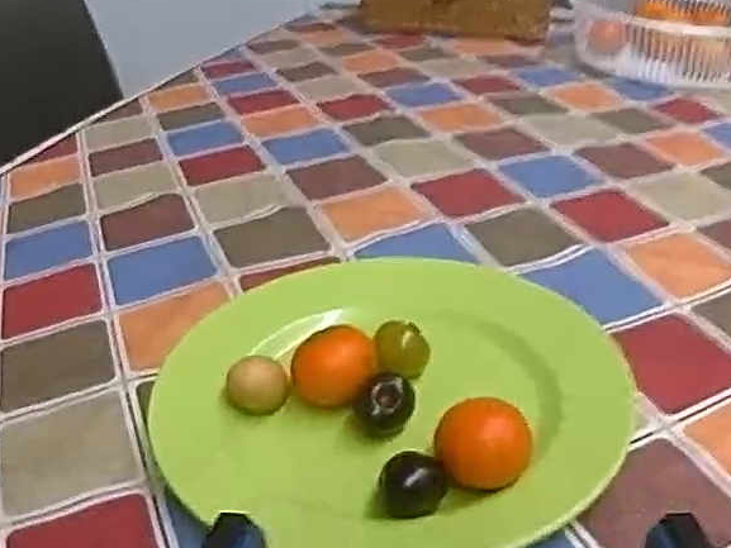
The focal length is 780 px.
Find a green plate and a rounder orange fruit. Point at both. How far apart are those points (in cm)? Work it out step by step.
Green plate: at (299, 470), depth ≈ 32.5 cm
Rounder orange fruit: at (482, 441), depth ≈ 30.0 cm
Gap across the image ≈ 7.9 cm
Depth gap = 32.5 - 30.0 = 2.5 cm
Total distance = √(gap across the image² + depth gap²) = √(7.9² + 2.5²) = 8.3 cm
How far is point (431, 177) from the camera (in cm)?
59.5
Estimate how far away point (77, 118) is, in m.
1.143
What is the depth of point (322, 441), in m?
0.341
